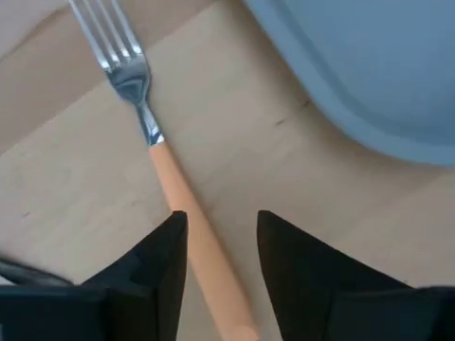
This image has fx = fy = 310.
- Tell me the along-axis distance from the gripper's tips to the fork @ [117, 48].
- approximately 0.095 metres
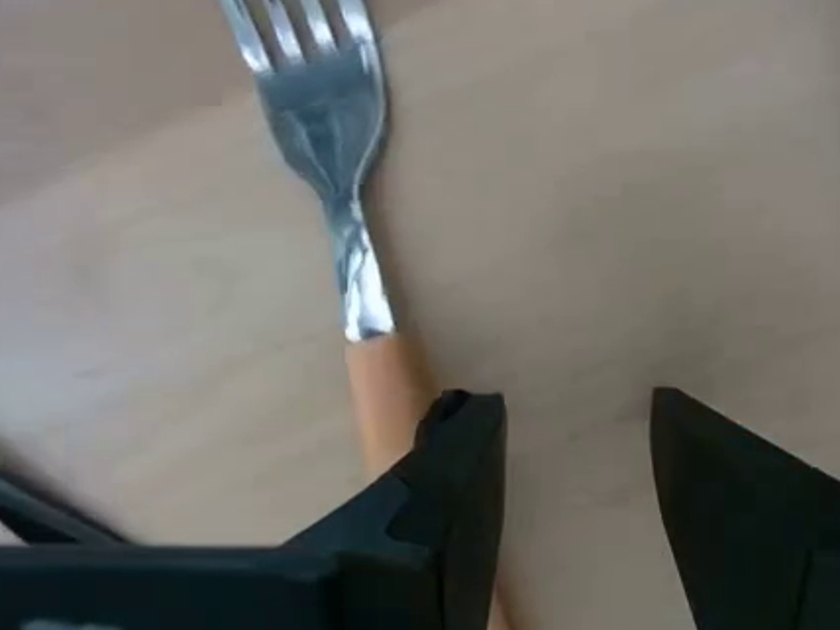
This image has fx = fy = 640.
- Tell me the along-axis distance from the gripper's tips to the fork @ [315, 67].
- approximately 0.029 metres
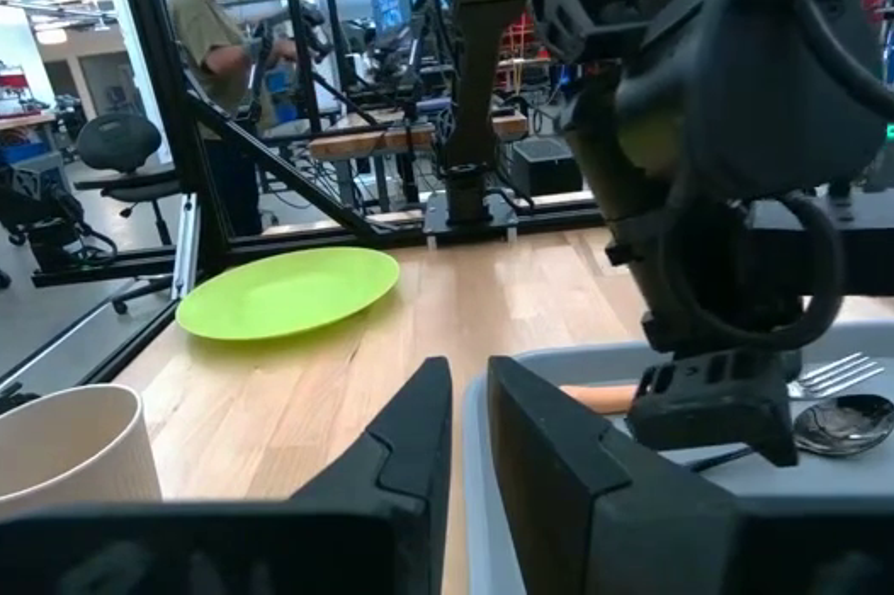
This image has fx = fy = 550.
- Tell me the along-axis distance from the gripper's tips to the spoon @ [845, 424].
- approximately 0.176 metres
